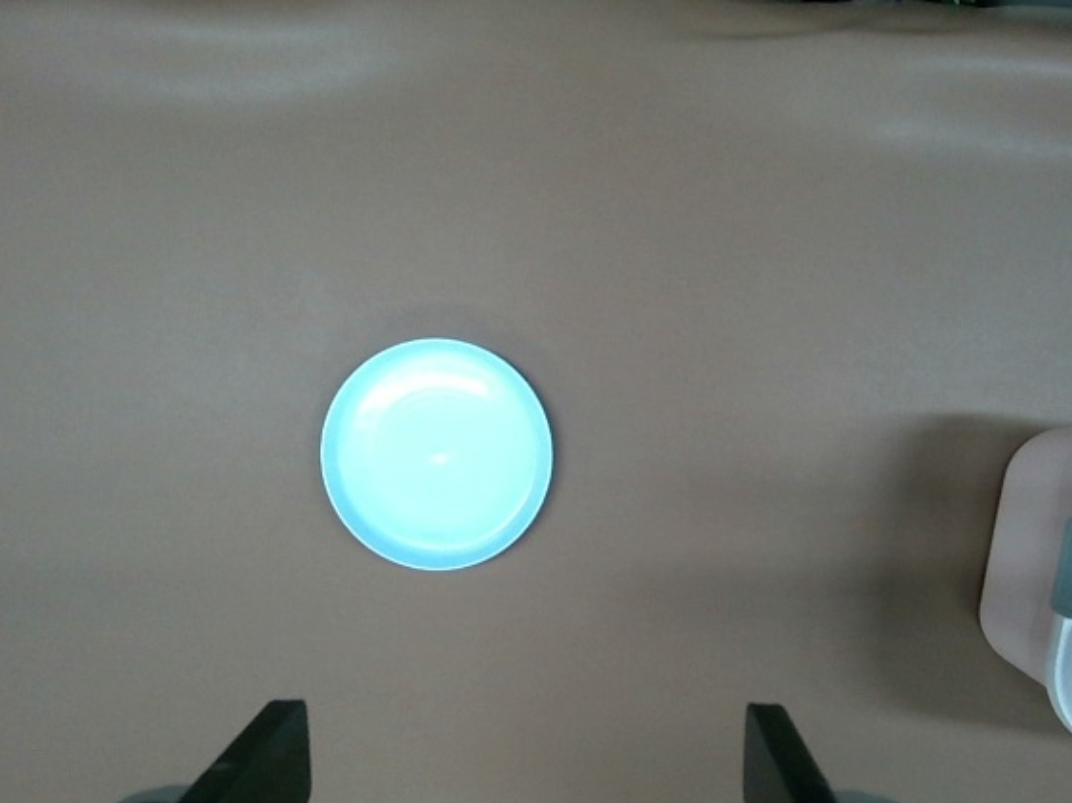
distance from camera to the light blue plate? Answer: 60.5 centimeters.
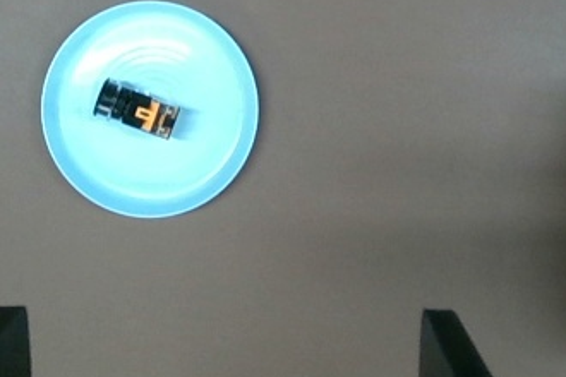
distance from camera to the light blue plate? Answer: 58.1 centimeters.
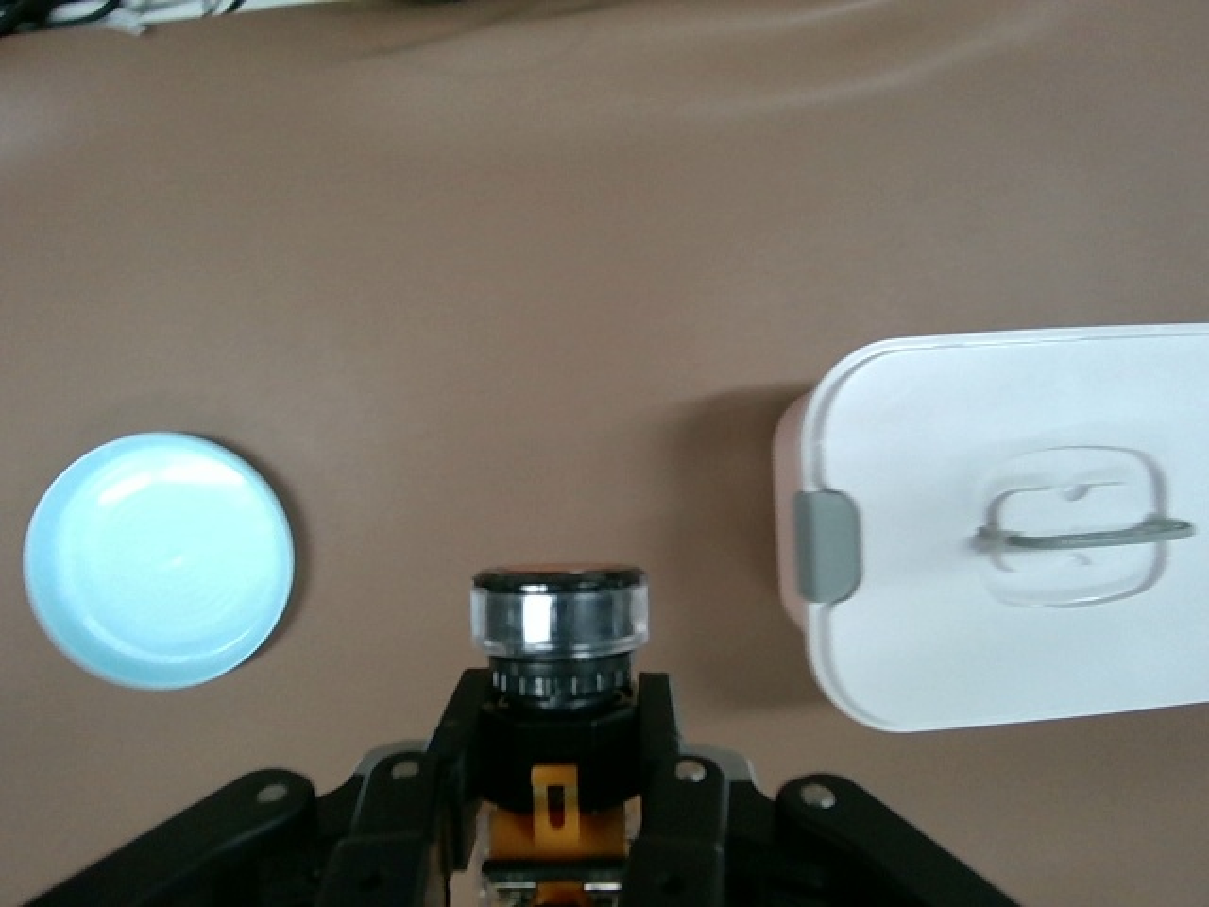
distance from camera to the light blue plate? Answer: 53.8 centimeters.
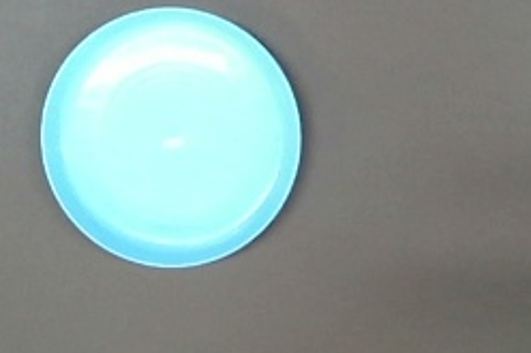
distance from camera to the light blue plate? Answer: 60.5 centimeters.
